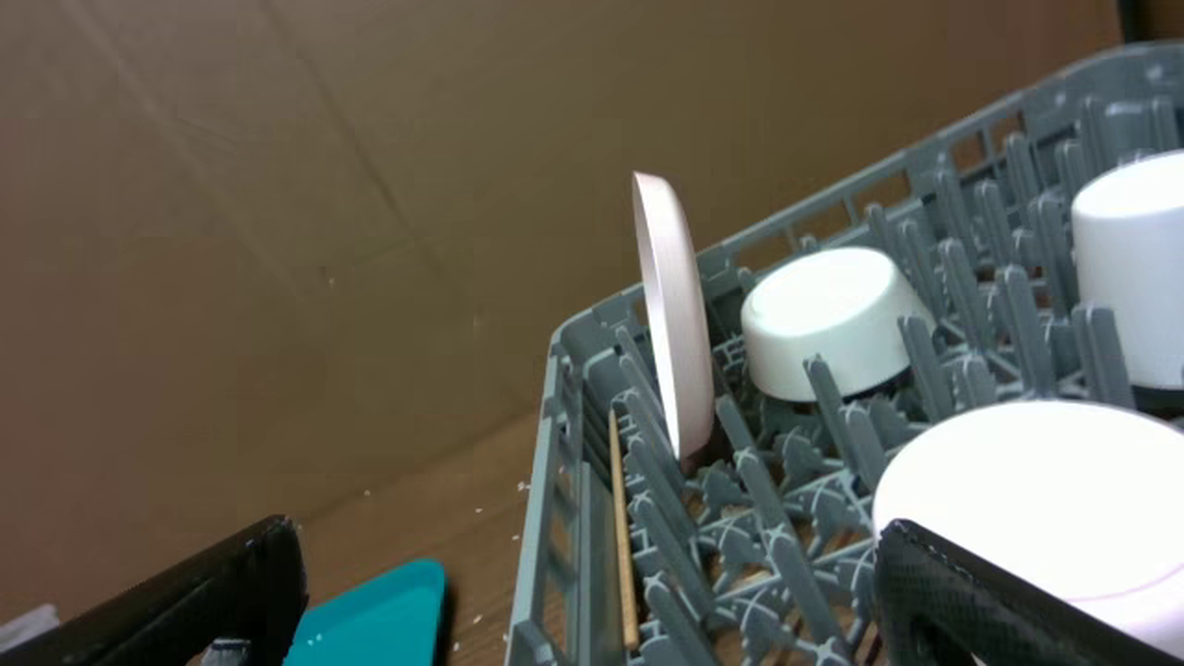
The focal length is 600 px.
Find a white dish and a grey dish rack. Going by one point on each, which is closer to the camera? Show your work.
White dish: at (672, 287), depth: about 30.3 cm
Grey dish rack: at (1086, 117), depth: about 45.4 cm
Compare the depths: 30.3 < 45.4
Closer to the camera: white dish
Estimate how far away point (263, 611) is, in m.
0.08
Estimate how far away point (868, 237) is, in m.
0.49
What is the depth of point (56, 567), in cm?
73.0
